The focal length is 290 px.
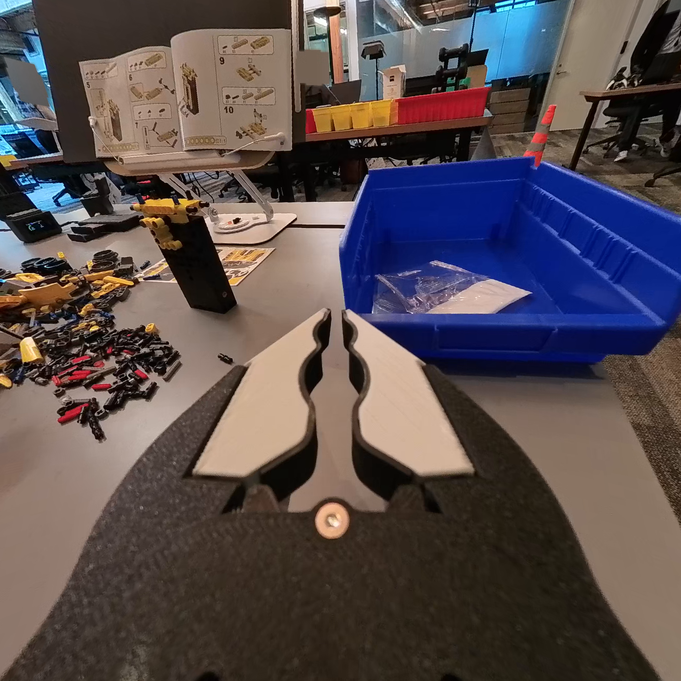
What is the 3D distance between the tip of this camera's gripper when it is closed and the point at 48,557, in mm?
211

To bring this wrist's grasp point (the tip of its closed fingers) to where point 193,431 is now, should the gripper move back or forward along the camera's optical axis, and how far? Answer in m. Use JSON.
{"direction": "back", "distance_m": 0.080}

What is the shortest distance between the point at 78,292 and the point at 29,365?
15.4 cm

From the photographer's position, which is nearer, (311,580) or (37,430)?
(311,580)

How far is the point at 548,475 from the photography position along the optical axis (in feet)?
0.548

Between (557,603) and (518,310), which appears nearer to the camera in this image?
(557,603)

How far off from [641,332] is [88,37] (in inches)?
29.92

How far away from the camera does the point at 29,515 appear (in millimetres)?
178

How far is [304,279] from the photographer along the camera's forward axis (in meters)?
0.388

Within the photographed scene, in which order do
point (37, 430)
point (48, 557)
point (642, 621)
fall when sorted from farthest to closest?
point (37, 430)
point (48, 557)
point (642, 621)

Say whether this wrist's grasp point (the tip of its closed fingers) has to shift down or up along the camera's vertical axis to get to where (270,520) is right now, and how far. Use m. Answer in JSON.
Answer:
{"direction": "down", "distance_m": 0.047}

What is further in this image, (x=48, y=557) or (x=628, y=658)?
(x=48, y=557)

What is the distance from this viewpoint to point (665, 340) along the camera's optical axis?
120.1cm

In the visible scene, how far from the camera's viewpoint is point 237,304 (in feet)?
1.157

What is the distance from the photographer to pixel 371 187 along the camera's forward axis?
0.404 metres

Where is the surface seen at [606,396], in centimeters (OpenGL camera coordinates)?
(18.9, -4.0, -20.3)

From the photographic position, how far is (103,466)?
0.199 m

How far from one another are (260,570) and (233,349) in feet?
0.848

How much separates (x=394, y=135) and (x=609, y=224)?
1.569 meters

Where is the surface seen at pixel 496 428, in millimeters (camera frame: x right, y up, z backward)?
(41, -23, -75)

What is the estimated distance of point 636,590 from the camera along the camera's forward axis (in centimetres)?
12.6

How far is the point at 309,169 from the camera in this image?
1.999 metres

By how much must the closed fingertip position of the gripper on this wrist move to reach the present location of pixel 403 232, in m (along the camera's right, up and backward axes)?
(0.097, 0.151, -0.284)

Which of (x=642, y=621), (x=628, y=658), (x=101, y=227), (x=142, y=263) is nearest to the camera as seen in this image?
(x=628, y=658)

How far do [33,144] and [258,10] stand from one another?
17.426 ft

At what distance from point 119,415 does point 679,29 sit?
5007mm

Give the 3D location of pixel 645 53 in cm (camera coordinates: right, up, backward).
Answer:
(295.8, 278.6, -276.9)
